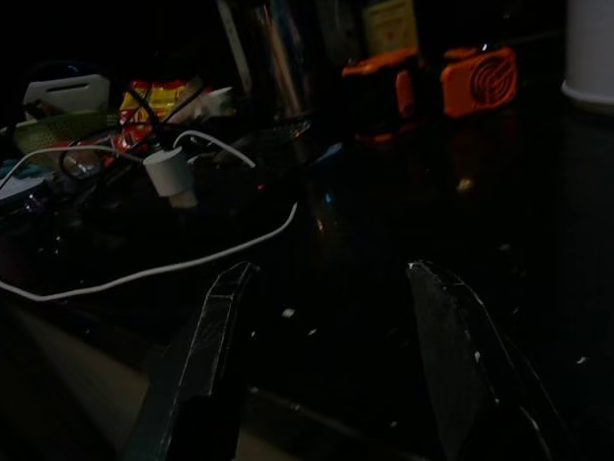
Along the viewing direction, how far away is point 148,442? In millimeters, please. 59 millimeters
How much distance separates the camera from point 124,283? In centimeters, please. 29.6 centimeters
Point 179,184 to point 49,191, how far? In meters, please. 0.376 meters
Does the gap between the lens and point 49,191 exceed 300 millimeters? yes
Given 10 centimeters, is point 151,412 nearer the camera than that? yes
